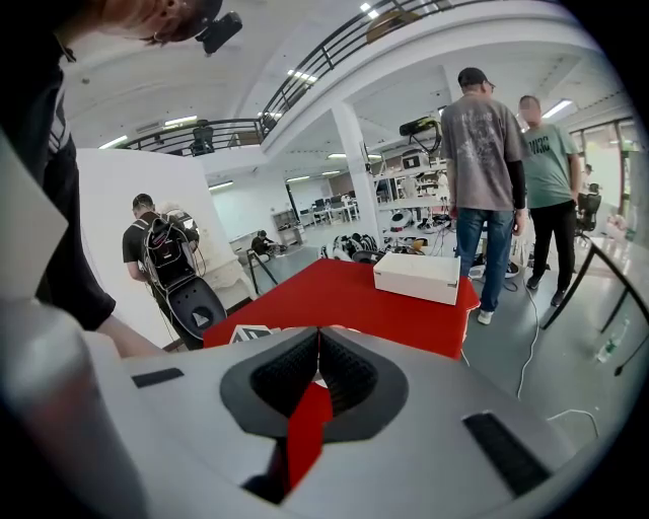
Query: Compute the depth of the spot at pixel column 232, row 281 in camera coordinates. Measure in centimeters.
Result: 153 centimeters
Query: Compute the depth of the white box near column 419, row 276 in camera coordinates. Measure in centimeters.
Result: 37 centimeters
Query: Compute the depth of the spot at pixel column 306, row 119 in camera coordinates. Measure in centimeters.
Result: 209 centimeters
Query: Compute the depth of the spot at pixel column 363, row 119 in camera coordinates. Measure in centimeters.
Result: 271 centimeters
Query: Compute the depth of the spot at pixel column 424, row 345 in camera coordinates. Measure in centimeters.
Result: 27 centimeters
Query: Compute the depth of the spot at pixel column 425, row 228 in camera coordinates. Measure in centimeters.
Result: 176 centimeters
